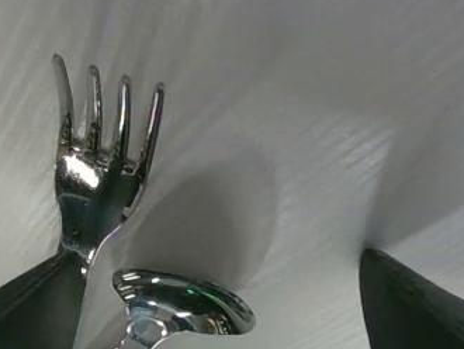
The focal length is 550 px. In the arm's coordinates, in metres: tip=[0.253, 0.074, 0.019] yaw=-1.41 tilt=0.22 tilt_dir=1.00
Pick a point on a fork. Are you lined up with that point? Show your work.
Fork: pixel (96, 159)
Where the gripper would land: (223, 244)
Offset right in the image ~ -0.032 m
Offset up in the image ~ 0.028 m
Image right, in the arm's axes = (cos(yaw), sin(yaw)) = (cos(-1.41), sin(-1.41)) = (0.160, -0.987)
Image up, in the arm's axes = (-sin(yaw), cos(yaw)) = (0.987, 0.160)
Move = offset right * image right + offset up * image up = -0.032 * (0.160, -0.987) + 0.028 * (0.987, 0.160) = (0.023, 0.036) m
New position = tip + move = (0.253, 0.074) + (0.023, 0.036) = (0.276, 0.110) m
Distance to move = sqrt(0.023**2 + 0.036**2) = 0.043 m
Lined up (within 0.02 m)? 0.043 >= 0.02, so no
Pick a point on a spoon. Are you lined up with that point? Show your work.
Spoon: pixel (183, 307)
Where the gripper would land: (223, 244)
Offset right in the image ~ -0.011 m
Offset up in the image ~ -0.022 m
Image right, in the arm's axes = (cos(yaw), sin(yaw)) = (cos(-1.41), sin(-1.41)) = (0.160, -0.987)
Image up, in the arm's axes = (-sin(yaw), cos(yaw)) = (0.987, 0.160)
Move = offset right * image right + offset up * image up = -0.011 * (0.160, -0.987) + (-0.022) * (0.987, 0.160) = (-0.023, 0.007) m
New position = tip + move = (0.253, 0.074) + (-0.023, 0.007) = (0.230, 0.081) m
Distance to move = sqrt((-0.023)**2 + 0.007**2) = 0.024 m
Lined up (within 0.02 m)? 0.024 >= 0.02, so no
